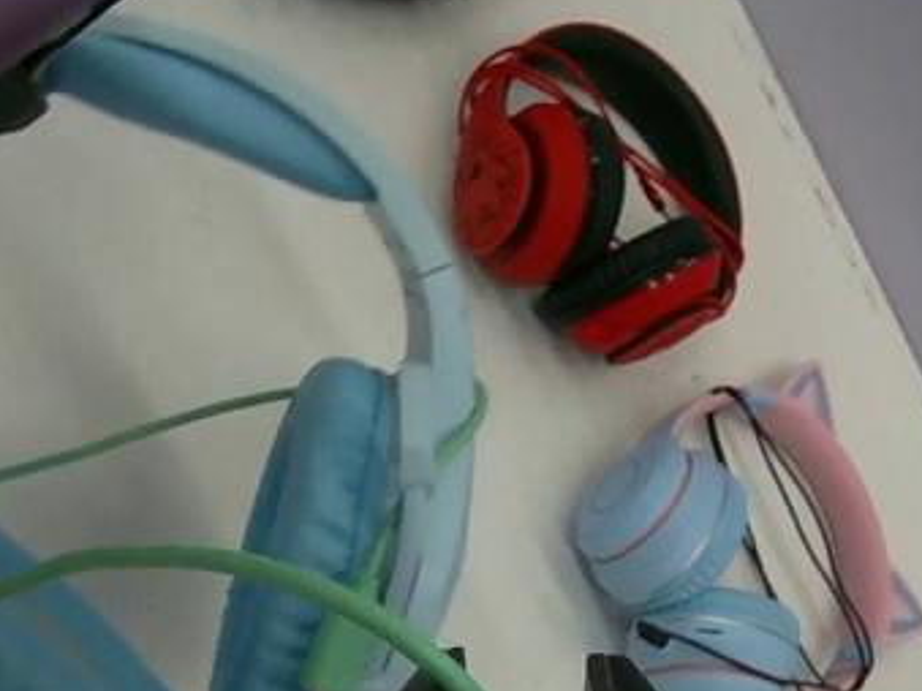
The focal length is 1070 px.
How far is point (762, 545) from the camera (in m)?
0.597
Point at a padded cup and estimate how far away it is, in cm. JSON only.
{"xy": [31, 676], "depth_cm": 23.5}
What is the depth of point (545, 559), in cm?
52.8
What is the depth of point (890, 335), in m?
0.697
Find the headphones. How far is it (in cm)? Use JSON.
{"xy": [537, 199], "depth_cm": 48.1}
